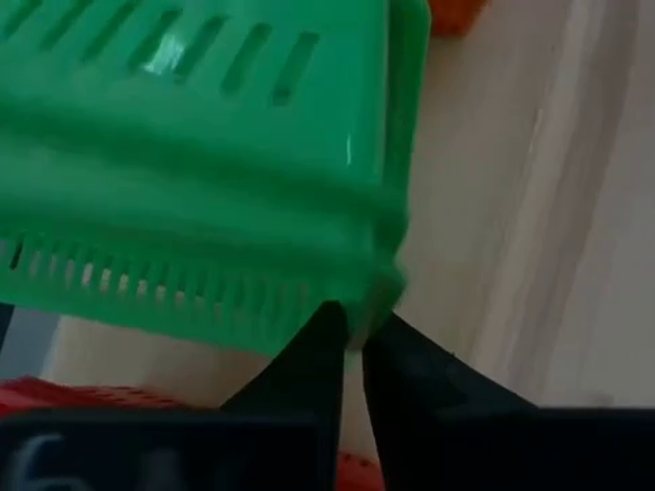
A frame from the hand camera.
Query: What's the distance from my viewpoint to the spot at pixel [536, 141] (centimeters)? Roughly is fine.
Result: 33 centimeters
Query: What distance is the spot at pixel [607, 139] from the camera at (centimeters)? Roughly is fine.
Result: 32 centimeters
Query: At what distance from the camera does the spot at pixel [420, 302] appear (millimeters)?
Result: 333 millimeters
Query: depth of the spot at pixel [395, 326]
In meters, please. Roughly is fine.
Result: 0.09 meters
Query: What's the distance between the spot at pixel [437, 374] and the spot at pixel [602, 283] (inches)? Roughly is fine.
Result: 12 inches
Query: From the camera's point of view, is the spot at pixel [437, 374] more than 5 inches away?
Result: no
